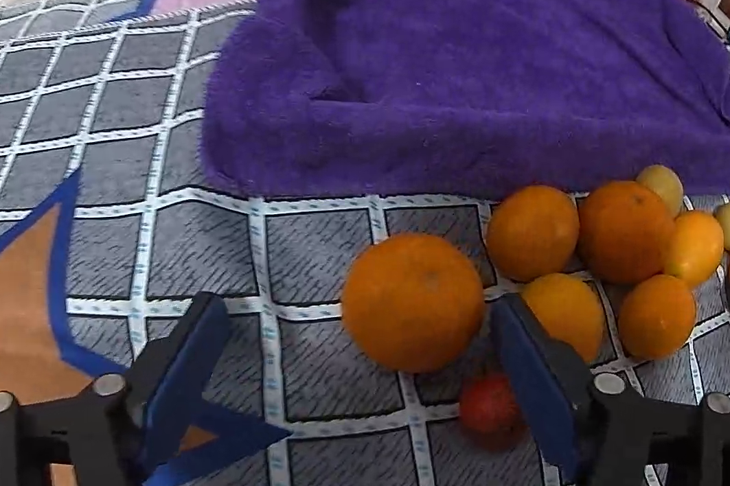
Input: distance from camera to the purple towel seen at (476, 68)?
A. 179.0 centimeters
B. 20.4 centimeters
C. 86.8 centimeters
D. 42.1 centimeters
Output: B.
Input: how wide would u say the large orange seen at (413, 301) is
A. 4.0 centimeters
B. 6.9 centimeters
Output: A.
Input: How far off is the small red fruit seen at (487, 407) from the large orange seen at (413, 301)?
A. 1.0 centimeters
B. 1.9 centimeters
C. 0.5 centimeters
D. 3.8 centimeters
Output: D.
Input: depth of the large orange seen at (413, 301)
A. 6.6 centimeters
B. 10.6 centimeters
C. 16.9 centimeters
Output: B.
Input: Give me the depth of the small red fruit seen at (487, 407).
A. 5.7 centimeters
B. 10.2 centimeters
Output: B.
